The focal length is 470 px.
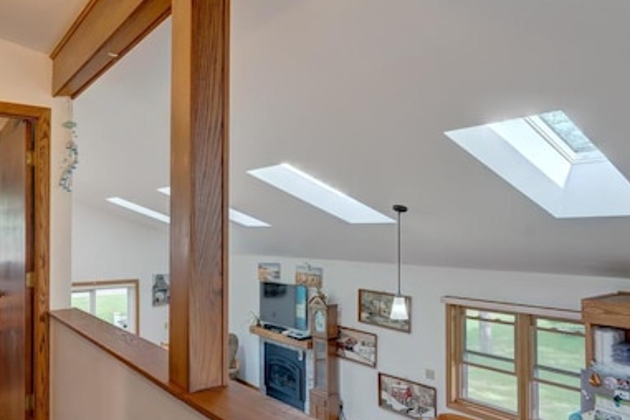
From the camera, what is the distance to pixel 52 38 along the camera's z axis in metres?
2.39

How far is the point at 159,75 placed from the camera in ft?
9.45

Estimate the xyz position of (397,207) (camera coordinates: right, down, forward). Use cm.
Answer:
(64, 0, 407)

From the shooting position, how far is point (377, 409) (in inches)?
228

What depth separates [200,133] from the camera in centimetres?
134

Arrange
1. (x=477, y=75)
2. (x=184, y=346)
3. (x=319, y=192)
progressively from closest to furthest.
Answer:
(x=184, y=346) < (x=477, y=75) < (x=319, y=192)

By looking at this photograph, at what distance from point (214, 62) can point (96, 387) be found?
4.52ft

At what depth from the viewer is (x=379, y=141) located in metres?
3.16

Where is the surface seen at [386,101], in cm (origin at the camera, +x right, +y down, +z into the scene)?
(36, -58, 275)

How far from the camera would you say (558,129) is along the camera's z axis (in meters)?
3.19

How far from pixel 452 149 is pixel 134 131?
99.6 inches

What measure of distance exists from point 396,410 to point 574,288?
2417 millimetres

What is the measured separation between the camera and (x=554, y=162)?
333 centimetres

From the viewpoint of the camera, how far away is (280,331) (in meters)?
6.88

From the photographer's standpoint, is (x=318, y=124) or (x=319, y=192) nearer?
(x=318, y=124)

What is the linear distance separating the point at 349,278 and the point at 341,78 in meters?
3.86

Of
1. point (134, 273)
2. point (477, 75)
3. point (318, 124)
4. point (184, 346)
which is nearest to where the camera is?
point (184, 346)

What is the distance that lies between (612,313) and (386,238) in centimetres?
202

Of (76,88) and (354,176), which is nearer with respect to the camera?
(76,88)

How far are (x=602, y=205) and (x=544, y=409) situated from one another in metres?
2.47

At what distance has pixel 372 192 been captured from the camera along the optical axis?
3.94 metres

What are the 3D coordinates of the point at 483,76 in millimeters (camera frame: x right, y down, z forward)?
(728, -583, 2351)

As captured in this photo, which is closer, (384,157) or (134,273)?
(384,157)
